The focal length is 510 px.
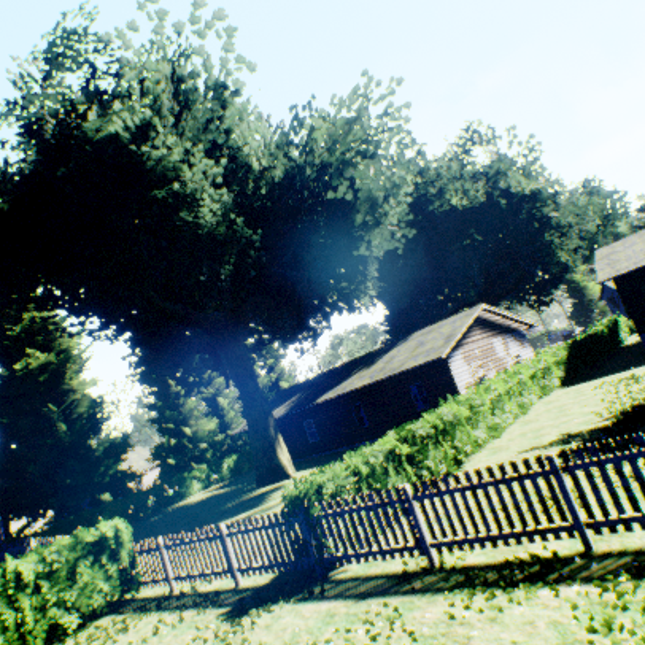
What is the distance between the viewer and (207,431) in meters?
44.0

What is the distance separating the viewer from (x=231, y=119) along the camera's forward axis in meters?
26.1

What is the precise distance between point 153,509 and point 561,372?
32598 millimetres

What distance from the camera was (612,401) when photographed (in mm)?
18183

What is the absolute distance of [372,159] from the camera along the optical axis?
21.8 metres

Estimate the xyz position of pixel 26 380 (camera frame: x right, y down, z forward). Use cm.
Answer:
(-2536, 486, 4235)

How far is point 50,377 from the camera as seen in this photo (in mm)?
43080

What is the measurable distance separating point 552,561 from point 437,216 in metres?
36.8

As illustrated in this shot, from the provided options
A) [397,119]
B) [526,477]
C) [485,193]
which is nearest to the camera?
[526,477]

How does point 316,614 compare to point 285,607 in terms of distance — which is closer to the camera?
point 316,614

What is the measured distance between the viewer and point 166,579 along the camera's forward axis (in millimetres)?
13037

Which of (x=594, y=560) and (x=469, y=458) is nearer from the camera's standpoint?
(x=594, y=560)

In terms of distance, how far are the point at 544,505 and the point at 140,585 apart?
10991 mm

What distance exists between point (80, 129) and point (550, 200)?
3574 cm

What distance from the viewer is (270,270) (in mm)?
29855

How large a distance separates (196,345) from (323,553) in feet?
79.6

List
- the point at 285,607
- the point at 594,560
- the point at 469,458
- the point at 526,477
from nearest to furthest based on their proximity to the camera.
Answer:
1. the point at 594,560
2. the point at 526,477
3. the point at 285,607
4. the point at 469,458

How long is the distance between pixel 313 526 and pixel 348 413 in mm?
23736

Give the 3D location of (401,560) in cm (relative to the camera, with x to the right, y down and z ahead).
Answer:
(144, 439, 957)

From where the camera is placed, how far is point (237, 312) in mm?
28024

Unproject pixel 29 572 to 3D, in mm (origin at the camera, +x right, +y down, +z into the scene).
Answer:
(-6956, 5896, 11794)

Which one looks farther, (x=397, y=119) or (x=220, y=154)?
(x=220, y=154)

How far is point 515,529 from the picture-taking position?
26.2 feet
